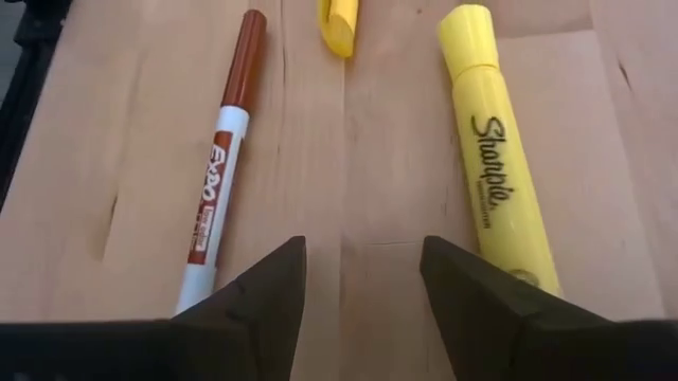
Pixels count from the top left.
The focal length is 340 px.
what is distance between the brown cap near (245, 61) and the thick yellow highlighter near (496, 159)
~98 millimetres
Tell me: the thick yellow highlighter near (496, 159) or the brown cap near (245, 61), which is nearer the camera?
The thick yellow highlighter is nearer.
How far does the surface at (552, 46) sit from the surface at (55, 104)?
About 210 millimetres apart.
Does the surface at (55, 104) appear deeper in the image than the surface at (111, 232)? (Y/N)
Y
